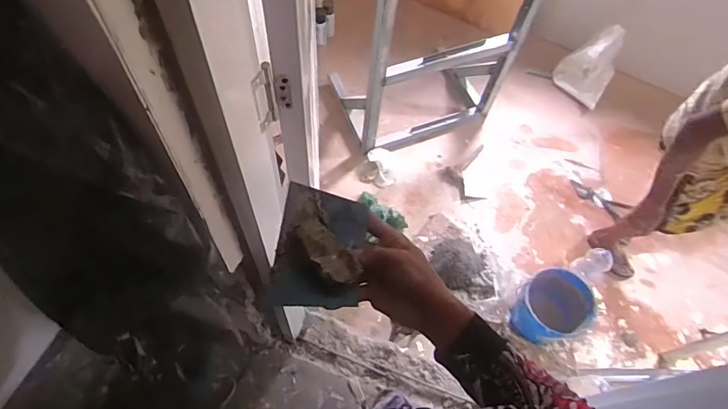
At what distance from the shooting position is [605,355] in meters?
1.90

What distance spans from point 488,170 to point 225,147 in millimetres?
1826

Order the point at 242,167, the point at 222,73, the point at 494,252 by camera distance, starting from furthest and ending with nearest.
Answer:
the point at 494,252
the point at 242,167
the point at 222,73

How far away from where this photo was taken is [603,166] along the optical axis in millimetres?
2397

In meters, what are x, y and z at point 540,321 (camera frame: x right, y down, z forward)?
(0.669, 0.441, 1.733)

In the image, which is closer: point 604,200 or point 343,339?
point 343,339

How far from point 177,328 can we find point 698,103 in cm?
173.9

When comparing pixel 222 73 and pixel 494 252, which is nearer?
pixel 222 73

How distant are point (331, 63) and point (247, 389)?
1698 mm

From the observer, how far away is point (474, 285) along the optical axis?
190.1 cm

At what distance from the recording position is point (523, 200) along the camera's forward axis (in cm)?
220.7

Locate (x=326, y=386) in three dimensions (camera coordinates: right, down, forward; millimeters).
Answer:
(-116, 565, 1425)

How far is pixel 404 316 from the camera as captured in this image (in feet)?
1.69

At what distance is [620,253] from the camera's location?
2083 millimetres

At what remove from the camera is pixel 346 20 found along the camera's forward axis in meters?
2.29

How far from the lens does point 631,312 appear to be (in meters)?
2.00

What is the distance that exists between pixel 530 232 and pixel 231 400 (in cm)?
144.4

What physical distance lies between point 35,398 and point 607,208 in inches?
92.51

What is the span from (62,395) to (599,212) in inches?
87.69

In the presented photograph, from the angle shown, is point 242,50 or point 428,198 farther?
point 428,198

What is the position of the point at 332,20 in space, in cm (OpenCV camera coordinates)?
(-16.2, -93.9, 233.7)

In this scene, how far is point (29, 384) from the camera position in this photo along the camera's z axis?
4.249 ft

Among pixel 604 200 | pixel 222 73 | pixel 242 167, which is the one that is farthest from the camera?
pixel 604 200
